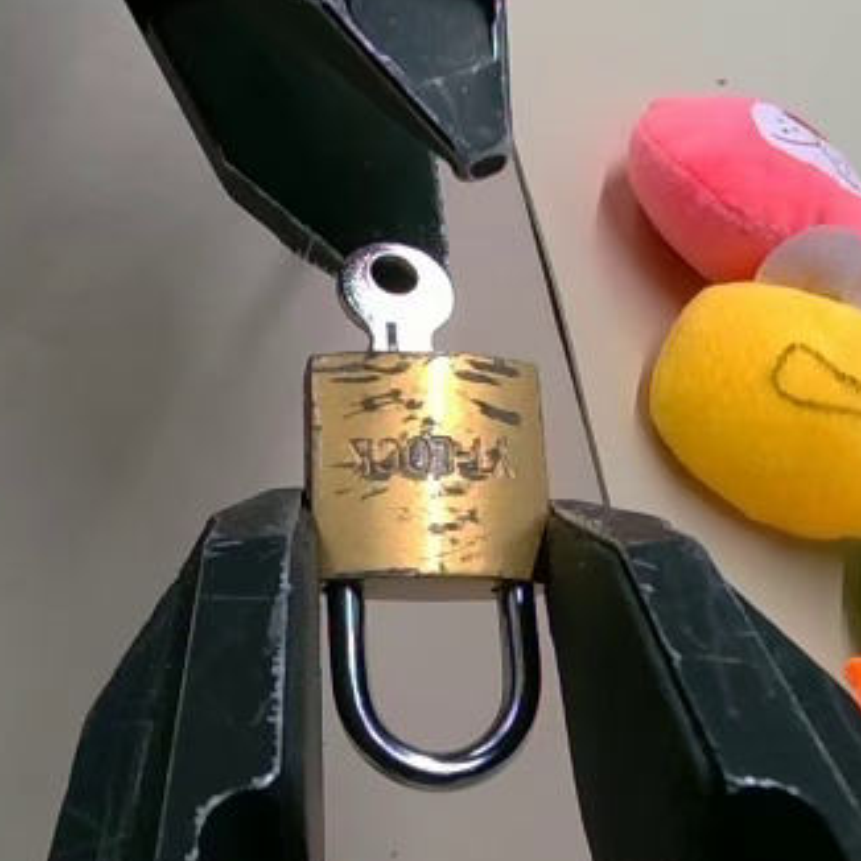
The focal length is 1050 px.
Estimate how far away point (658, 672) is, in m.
0.07
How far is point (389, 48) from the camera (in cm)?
10.3
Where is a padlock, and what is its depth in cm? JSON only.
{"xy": [426, 450], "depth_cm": 10.7}
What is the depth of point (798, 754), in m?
0.07
